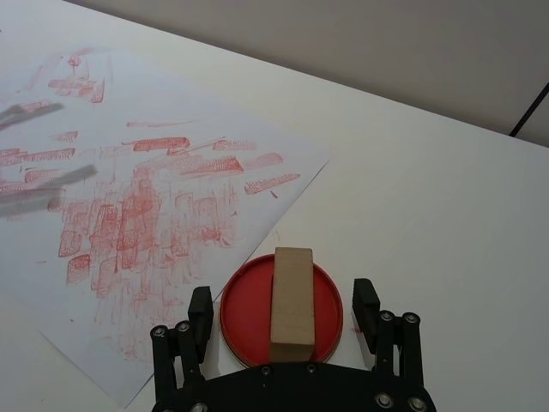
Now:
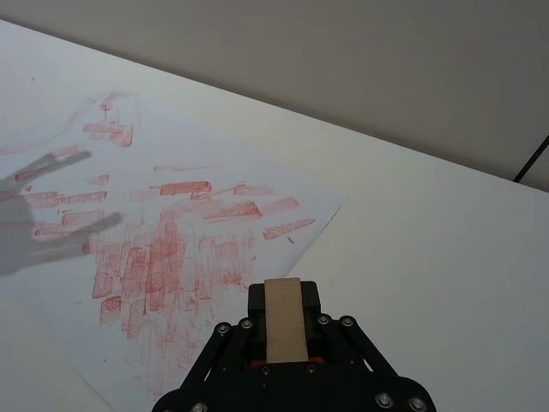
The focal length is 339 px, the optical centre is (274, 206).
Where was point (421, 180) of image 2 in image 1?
[412, 134]
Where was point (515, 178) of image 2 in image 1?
[511, 133]
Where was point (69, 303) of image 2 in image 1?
[32, 262]
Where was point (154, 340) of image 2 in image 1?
[126, 298]
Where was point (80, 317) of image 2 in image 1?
[44, 276]
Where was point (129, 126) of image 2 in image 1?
[101, 82]
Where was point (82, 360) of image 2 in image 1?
[47, 320]
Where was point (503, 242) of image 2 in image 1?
[497, 194]
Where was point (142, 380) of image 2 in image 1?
[113, 340]
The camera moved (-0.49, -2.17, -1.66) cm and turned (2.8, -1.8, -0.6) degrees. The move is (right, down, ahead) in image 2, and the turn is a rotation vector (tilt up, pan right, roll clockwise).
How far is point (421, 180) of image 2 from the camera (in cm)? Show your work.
Match in image 1: (412, 134)
Lens distortion: small
Without the rotation = (412, 134) rotated by (-2.8, 1.8, 0.6) degrees = (424, 152)
Parallax in y = 152 - 180 = -28 px
Pixels from centre = 152 - 206 = -54 px
Depth = (focal length × move down - pixels from centre × move ahead) / parallax = (339 × (-2.17) - (-54) × (-1.66)) / (-28) = (-735.63 - 89.64) / (-28) = -825.27 / (-28) = 29.5 cm
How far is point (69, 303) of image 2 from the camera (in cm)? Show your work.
Match in image 1: (32, 262)
Lens distortion: small
Without the rotation = (32, 262) rotated by (-2.8, 1.8, 0.6) degrees = (45, 275)
Parallax in y = 275 - 303 = -28 px
Pixels from centre = 275 - 206 = 69 px
Depth = (focal length × move down - pixels from centre × move ahead) / parallax = (339 × (-2.17) - 69 × (-1.66)) / (-28) = (-735.63 - (-114.54)) / (-28) = -621.09 / (-28) = 22.2 cm
